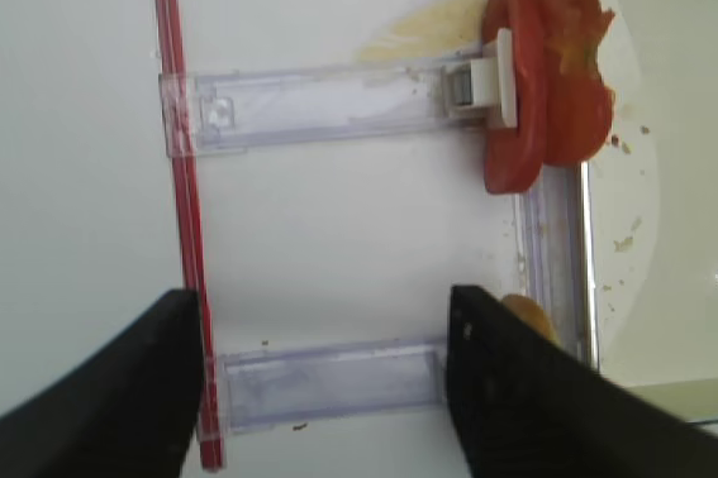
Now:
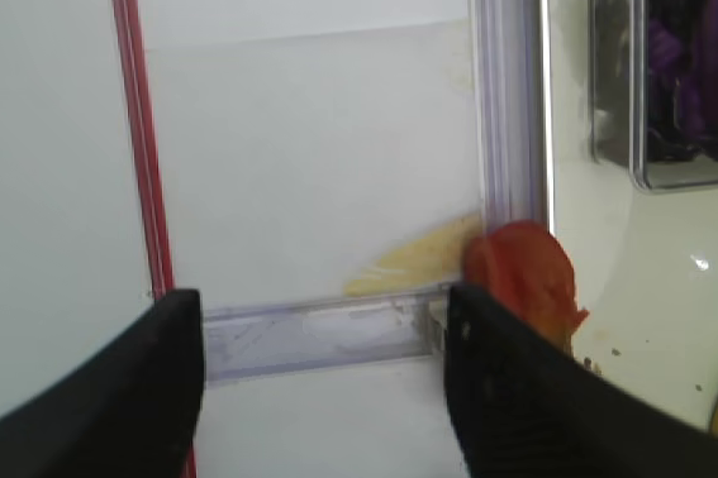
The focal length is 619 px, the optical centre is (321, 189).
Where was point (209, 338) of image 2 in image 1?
[219, 104]
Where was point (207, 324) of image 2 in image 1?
[217, 88]
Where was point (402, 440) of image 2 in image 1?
[418, 223]
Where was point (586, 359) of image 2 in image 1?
[614, 136]
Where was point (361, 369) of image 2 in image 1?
[376, 143]
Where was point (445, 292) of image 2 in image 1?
[461, 58]
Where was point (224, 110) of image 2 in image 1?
out of view
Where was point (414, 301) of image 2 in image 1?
[430, 69]
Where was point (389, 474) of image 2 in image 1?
[405, 260]
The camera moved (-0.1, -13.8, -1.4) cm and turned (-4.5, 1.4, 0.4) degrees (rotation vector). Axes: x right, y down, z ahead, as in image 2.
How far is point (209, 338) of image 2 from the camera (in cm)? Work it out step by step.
In image 1: (219, 104)
Lens distortion: small
With the camera's turn undone = (219, 104) rotated by (4.5, -1.4, -0.4) degrees = (201, 54)
Shift in y = 54 − 338 = -284 px
Pixels from centre = 54 − 189 = -135 px
Depth = (focal length × move down − pixels from centre × move ahead) / shift = (619 × (-13.8) − (-135) × (-1.4)) / (-284) = (-8542.2 − 189) / (-284) = -8731.2 / (-284) = 30.7 cm
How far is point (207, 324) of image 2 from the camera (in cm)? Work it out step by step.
In image 1: (217, 88)
Lens distortion: small
With the camera's turn undone = (217, 88) rotated by (4.5, -1.4, -0.4) degrees = (199, 38)
Shift in y = 38 − 324 = -286 px
Pixels from centre = 38 − 189 = -151 px
Depth = (focal length × move down − pixels from centre × move ahead) / shift = (619 × (-13.8) − (-151) × (-1.4)) / (-286) = (-8542.2 − 211.4) / (-286) = -8753.6 / (-286) = 30.6 cm
